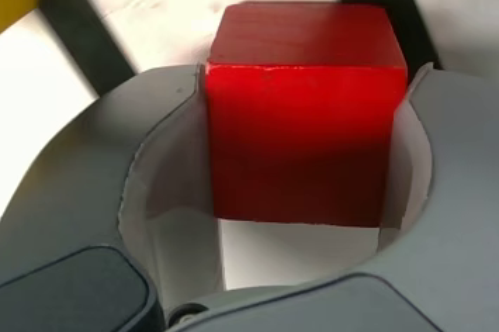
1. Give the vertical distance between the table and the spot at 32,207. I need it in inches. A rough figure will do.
~3 inches
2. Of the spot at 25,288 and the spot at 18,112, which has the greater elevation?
The spot at 25,288
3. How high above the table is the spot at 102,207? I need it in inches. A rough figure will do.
~3 inches
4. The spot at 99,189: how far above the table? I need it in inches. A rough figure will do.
~3 inches
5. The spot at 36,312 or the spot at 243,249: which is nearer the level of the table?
The spot at 243,249
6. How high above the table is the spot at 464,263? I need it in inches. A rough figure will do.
~4 inches
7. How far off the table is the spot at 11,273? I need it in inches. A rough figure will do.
~4 inches
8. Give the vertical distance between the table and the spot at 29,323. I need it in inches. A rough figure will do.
~4 inches
